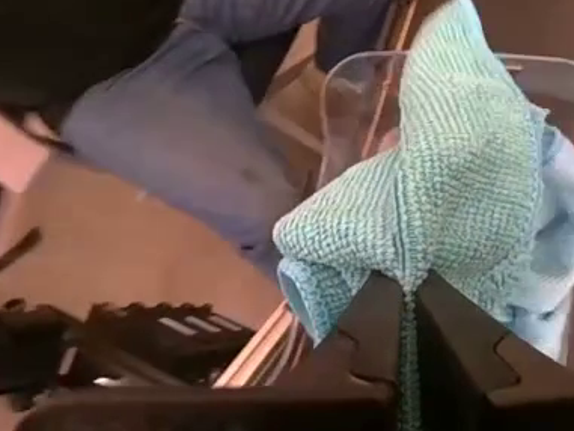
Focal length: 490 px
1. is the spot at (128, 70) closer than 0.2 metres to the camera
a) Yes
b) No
b)
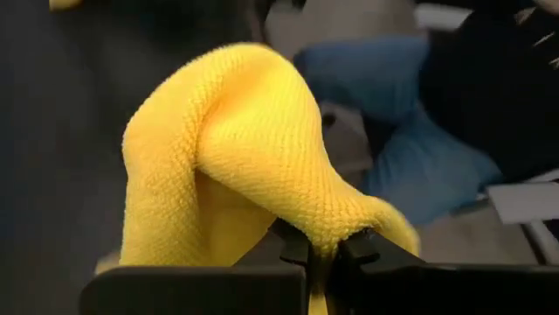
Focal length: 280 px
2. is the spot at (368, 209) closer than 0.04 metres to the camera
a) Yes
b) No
b)
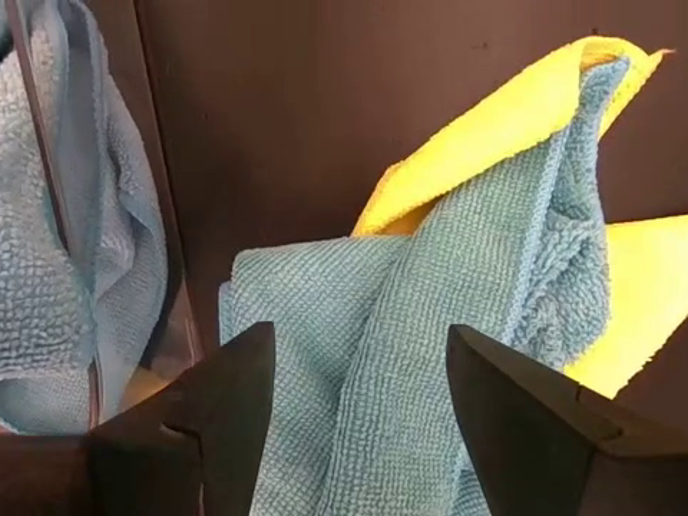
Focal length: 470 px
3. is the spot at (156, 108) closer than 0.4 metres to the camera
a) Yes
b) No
a)
